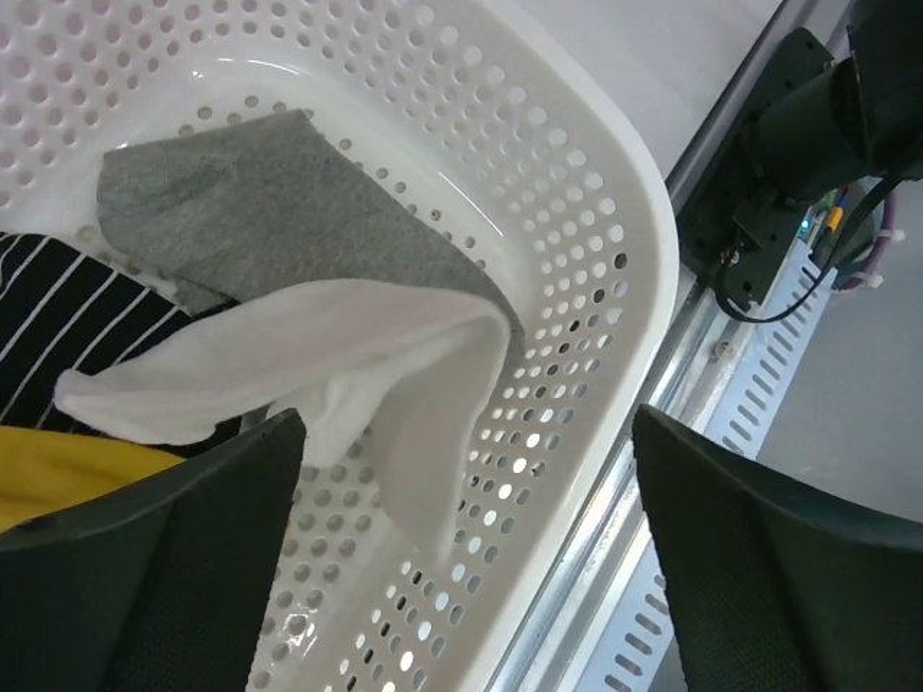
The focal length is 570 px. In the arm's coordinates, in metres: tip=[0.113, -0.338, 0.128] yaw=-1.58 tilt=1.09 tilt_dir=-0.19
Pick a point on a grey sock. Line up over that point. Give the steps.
Grey sock: pixel (248, 209)
Going straight down, the gripper lands at: (399, 429)
Error right in the image ~ -0.062 m
Error up in the image ~ 0.089 m
Image right, in the arm's axes = (cos(yaw), sin(yaw)) = (cos(-1.58), sin(-1.58)) = (-0.009, -1.000)
Image up, in the arm's axes = (-sin(yaw), cos(yaw)) = (1.000, -0.009)
Move = error right * image right + error up * image up = -0.062 * (-0.009, -1.000) + 0.089 * (1.000, -0.009) = (0.090, 0.061) m
New position = tip + move = (0.113, -0.338) + (0.090, 0.061) = (0.203, -0.277) m
Distance to move = sqrt(0.090**2 + 0.061**2) = 0.109 m
Lined up before the move (within 0.02 m)? 0.109 >= 0.02, so no
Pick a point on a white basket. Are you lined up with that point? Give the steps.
White basket: pixel (459, 107)
Going straight down, the gripper lands at: (399, 429)
Error right in the image ~ 0.022 m
Error up in the image ~ 0.140 m
Image right, in the arm's axes = (cos(yaw), sin(yaw)) = (cos(-1.58), sin(-1.58)) = (-0.009, -1.000)
Image up, in the arm's axes = (-sin(yaw), cos(yaw)) = (1.000, -0.009)
Move = error right * image right + error up * image up = 0.022 * (-0.009, -1.000) + 0.140 * (1.000, -0.009) = (0.140, -0.023) m
New position = tip + move = (0.113, -0.338) + (0.140, -0.023) = (0.253, -0.361) m
Distance to move = sqrt(0.140**2 + (-0.023)**2) = 0.142 m
Lined up (within 0.02 m)? 0.142 >= 0.02, so no
